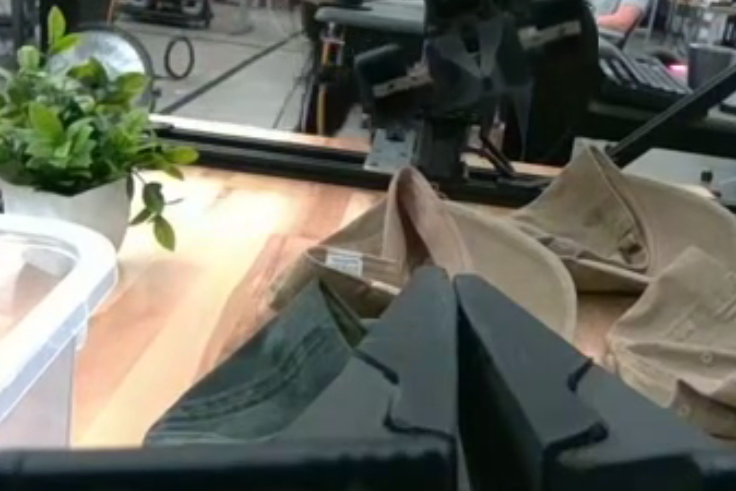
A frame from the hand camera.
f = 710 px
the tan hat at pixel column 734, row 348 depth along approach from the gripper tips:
30.8 cm.
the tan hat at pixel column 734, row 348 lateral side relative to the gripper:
Right.
